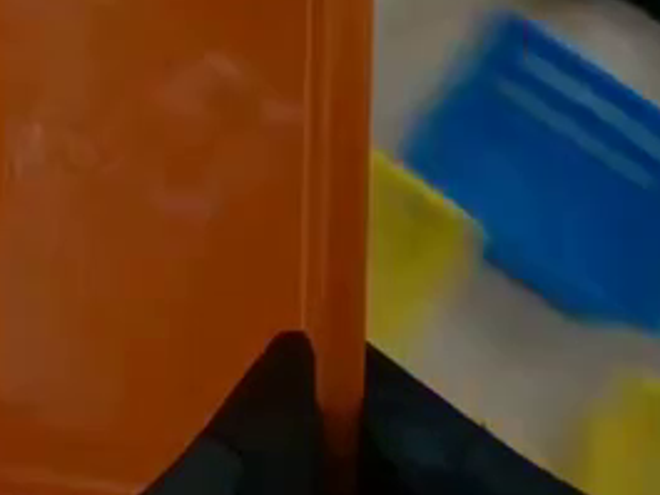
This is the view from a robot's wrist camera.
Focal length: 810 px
[request] Please report the distance between the lens and the spot at pixel (489,476). A rough figure will do. Don't use digits.
[reply] Three inches
[request] How far does the spot at pixel (596,379) sit from the spot at pixel (183,346)? A rough figure will do. Don't use digits.
[reply] Thirteen inches
[request] Can you tell how far the spot at pixel (183,346) is from the camera? A rough figure will do. Don't use digits.
[reply] Seven inches
[request] Of the spot at pixel (21,327) and the spot at pixel (596,379), which lies nearer to the camera?
[reply] The spot at pixel (21,327)
[request] how far is it the spot at pixel (519,130) to the spot at pixel (489,476)
A rough figure will do. Don't use digits.
[reply] Seventeen inches
[request] Less than 27 inches between the lens and the spot at pixel (427,245)? True or false?
[reply] True
[request] What's the z-distance of the spot at pixel (267,292) from the camera? A rough figure will do. Don't use digits.
[reply] Seven inches
[request] Let me know the depth of the spot at pixel (519,130). A rough figure will do. Don't use digits.
[reply] Nineteen inches
